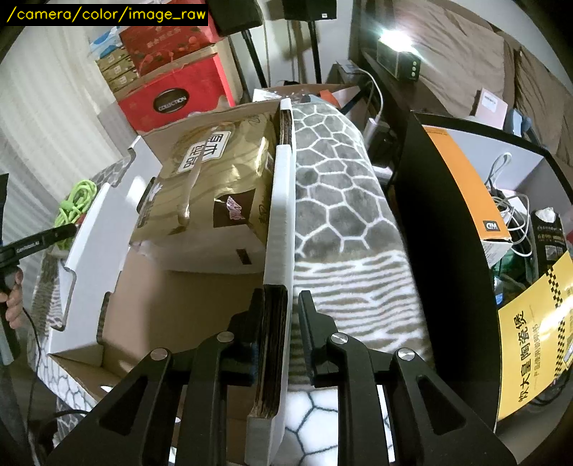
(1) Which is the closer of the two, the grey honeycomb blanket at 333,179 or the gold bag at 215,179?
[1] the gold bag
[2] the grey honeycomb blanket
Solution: [1]
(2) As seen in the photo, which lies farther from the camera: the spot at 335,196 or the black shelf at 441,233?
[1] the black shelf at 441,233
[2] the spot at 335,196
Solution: [2]
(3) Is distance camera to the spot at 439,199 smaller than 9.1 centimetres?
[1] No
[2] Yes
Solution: [1]
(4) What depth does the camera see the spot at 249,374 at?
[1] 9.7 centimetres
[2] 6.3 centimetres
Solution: [2]
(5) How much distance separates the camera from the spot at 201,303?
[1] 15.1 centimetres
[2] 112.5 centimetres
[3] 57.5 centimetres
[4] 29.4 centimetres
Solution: [1]
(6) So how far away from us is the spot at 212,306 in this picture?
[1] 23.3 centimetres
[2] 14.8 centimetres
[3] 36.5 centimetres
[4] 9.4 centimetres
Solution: [2]
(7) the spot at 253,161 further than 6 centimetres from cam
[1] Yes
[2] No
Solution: [1]
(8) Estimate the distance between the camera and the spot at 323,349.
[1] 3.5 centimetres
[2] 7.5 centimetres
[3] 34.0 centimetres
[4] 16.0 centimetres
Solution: [2]
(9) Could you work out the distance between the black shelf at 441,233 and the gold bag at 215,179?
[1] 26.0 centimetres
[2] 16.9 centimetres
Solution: [2]
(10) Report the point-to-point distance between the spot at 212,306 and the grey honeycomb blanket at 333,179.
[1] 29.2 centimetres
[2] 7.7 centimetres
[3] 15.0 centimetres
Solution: [3]
